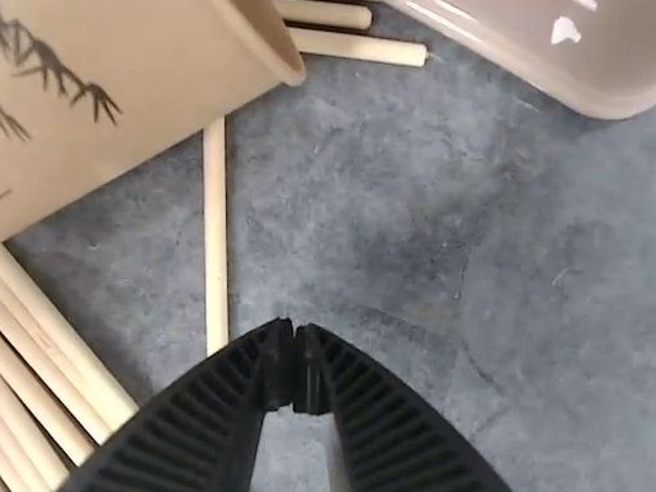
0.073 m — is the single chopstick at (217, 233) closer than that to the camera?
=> No.
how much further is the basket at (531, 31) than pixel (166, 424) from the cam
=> 0.038 m.
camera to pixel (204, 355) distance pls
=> It's 0.163 m away.
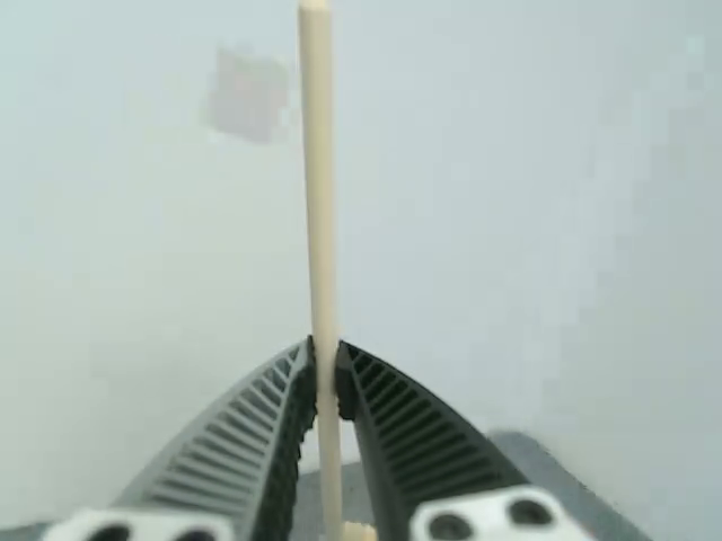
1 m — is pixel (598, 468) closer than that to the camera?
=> Yes.
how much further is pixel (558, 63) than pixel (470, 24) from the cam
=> 0.075 m.
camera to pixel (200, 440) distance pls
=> It's 0.092 m away.
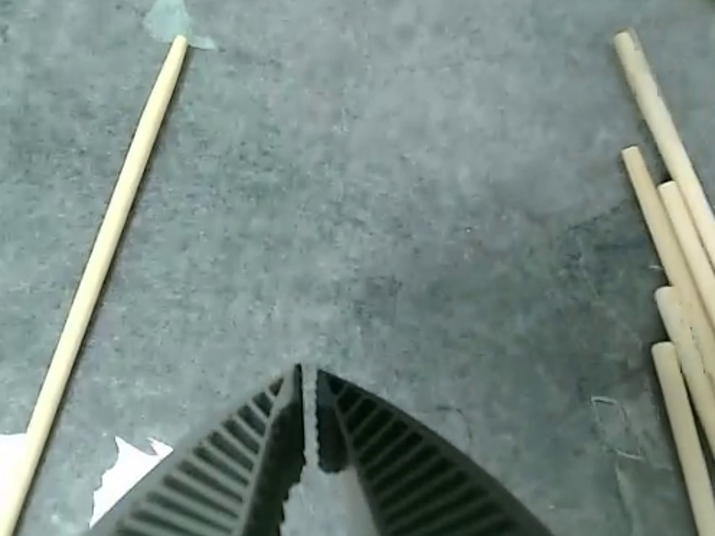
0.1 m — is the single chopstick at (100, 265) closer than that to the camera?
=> No.
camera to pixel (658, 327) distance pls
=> It's 0.182 m away.
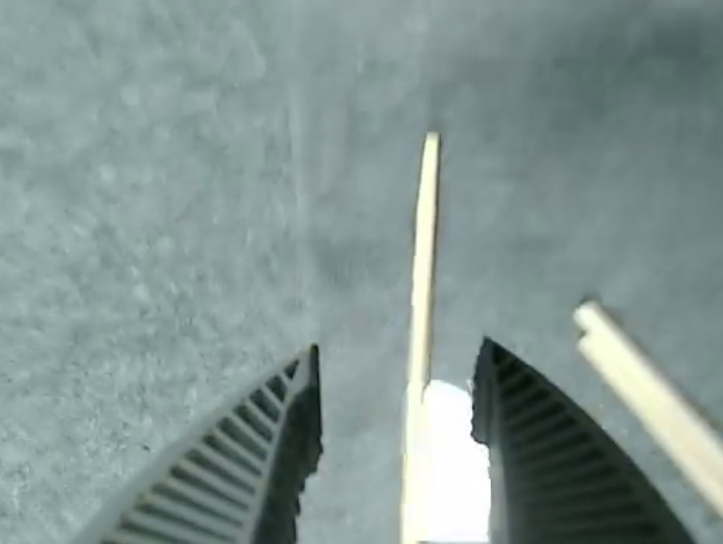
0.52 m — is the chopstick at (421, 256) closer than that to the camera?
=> Yes.
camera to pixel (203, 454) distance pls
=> It's 0.100 m away.
